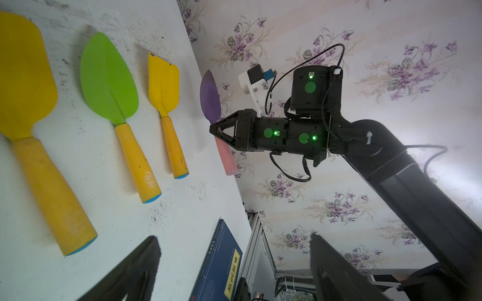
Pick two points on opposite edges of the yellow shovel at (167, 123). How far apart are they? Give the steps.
Physical span ≈ 18.8 cm
Edges: (161, 59), (172, 171)
Span in pixels = √((172 − 161)² + (171 − 59)²) = 113 px
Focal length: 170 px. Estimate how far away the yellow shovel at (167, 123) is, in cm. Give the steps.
Depth = focal length × physical span ÷ span in pixels = 170 × 18.8 ÷ 113 = 28.3 cm
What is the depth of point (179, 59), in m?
0.388
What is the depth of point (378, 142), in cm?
22.3
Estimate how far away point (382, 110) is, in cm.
45.0
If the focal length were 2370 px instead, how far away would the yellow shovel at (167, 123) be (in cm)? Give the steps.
Depth = focal length × physical span ÷ span in pixels = 2370 × 18.8 ÷ 113 = 394.3 cm
